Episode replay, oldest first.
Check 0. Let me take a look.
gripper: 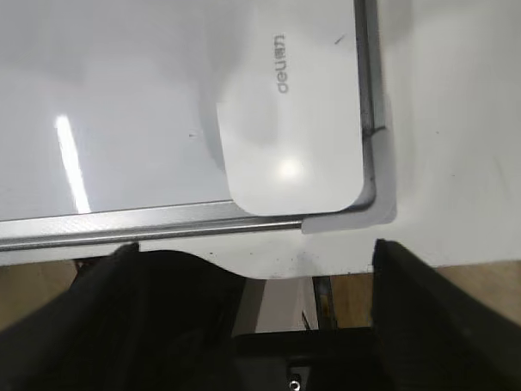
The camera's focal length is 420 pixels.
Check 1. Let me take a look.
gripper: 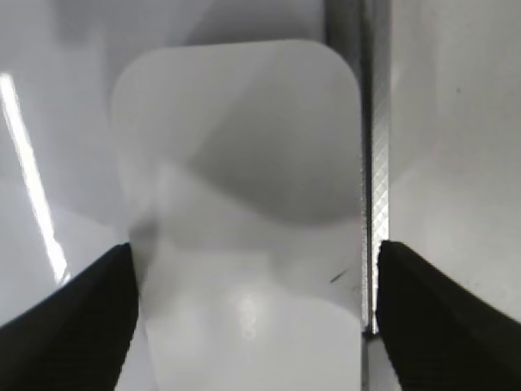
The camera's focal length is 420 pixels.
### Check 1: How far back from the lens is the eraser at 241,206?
10.6 cm.

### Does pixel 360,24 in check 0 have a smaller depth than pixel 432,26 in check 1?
No.

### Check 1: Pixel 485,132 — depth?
13.7 cm.

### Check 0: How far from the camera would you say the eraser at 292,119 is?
17.8 cm.

